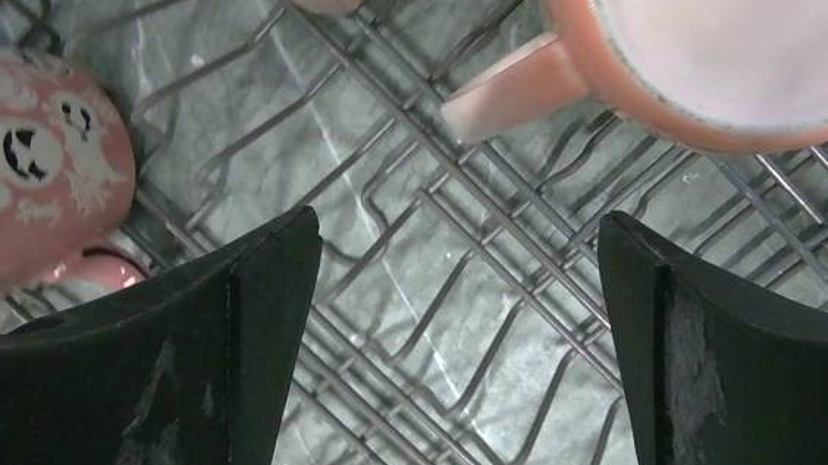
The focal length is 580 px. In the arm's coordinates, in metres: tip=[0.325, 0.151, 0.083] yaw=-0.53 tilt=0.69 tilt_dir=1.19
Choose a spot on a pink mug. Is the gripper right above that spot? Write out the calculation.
Pink mug: at (66, 154)
Where the gripper would land: (494, 164)
Error right in the picture ≈ -0.140 m
Error up in the picture ≈ 0.008 m
Picture right, in the arm's axes = (cos(yaw), sin(yaw)) = (cos(-0.53), sin(-0.53)) = (0.863, -0.506)
Picture up, in the arm's axes = (-sin(yaw), cos(yaw)) = (0.506, 0.863)
Move = error right × picture right + error up × picture up = -0.140 × (0.863, -0.506) + 0.008 × (0.506, 0.863) = (-0.117, 0.078) m
Goal = tip + move = (0.325, 0.151) + (-0.117, 0.078) = (0.208, 0.229) m
Length of the move = √((-0.117)² + 0.078²) = 0.141 m
Lined up (within 0.02 m)? 0.141 ≥ 0.02, so no
